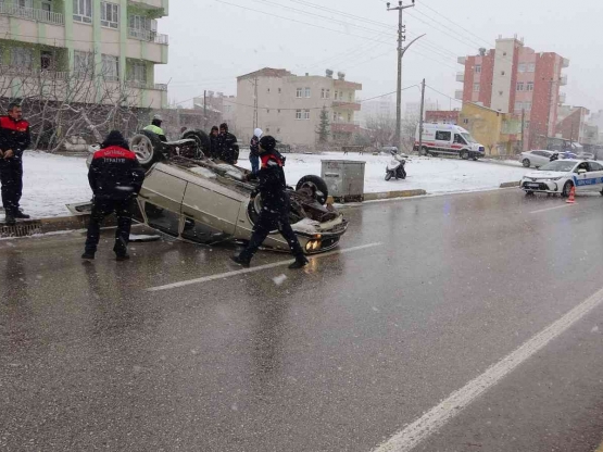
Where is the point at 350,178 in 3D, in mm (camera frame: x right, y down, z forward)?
(1308, -1262, 15619)

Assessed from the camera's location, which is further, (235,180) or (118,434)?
(235,180)

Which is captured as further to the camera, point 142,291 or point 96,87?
point 96,87

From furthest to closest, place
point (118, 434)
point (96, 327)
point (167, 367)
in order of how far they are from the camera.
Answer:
1. point (96, 327)
2. point (167, 367)
3. point (118, 434)

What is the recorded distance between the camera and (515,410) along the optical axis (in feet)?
12.6

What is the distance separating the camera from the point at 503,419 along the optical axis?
12.2ft

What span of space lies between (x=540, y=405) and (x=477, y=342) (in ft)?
3.95

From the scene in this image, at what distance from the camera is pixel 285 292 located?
654 cm

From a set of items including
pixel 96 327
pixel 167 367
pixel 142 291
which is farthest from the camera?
pixel 142 291

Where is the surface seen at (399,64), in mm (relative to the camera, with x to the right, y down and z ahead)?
(5602, -9238, 33358)

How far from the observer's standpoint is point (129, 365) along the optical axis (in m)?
4.37

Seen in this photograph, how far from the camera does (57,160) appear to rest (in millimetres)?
18918

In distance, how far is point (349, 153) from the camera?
41.0 meters

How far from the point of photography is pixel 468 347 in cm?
499

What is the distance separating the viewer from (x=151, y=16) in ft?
141

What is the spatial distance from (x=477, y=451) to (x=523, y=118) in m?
64.8

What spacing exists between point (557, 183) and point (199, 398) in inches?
742

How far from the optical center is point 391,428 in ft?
11.6

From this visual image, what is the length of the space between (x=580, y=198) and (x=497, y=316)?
16.3 meters

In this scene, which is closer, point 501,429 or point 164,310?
point 501,429

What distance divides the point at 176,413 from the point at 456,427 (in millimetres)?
1730

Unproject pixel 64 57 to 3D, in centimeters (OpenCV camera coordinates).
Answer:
(-1447, -1034, 3666)

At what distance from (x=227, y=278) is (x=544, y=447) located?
4400mm
